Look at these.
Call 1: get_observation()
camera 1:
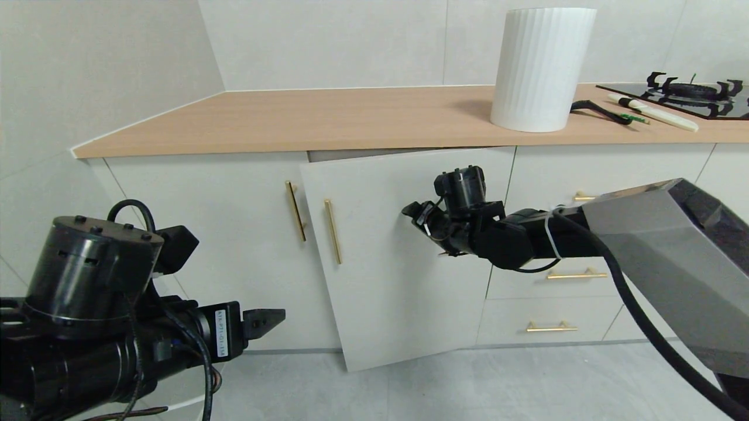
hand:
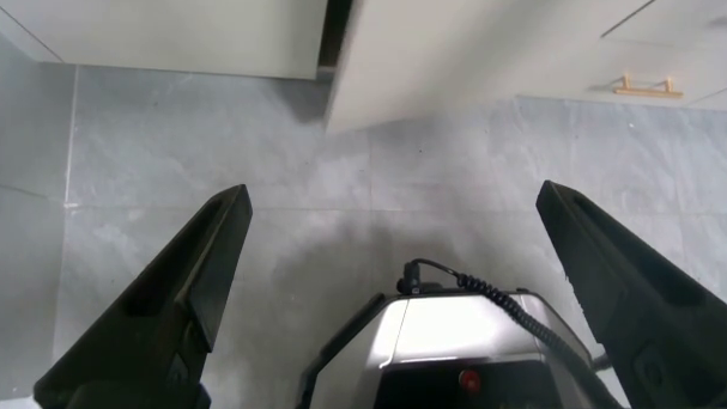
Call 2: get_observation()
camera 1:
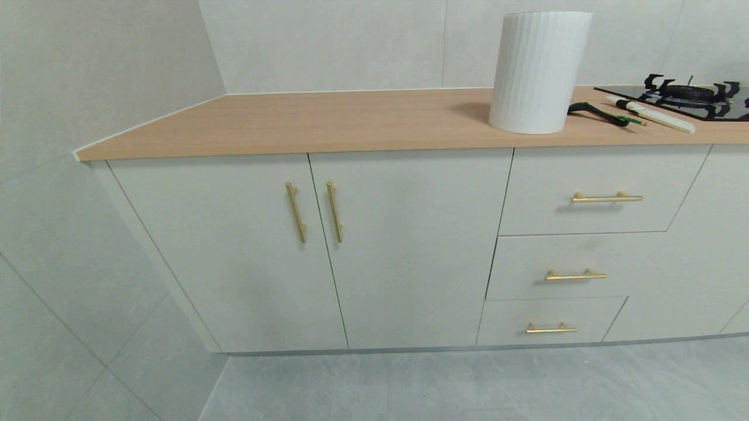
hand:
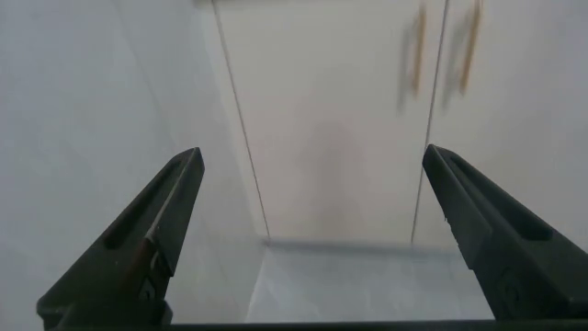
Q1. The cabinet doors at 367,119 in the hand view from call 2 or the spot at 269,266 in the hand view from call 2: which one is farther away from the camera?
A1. the spot at 269,266 in the hand view from call 2

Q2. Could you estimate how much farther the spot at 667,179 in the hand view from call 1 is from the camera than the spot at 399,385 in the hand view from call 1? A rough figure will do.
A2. 42 cm

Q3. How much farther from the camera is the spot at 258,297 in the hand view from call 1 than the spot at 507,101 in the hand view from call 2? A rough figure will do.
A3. 20 cm

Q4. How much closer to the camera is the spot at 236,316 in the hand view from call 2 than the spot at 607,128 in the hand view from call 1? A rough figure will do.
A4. 18 cm

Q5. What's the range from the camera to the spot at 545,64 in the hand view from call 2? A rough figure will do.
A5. 51 cm

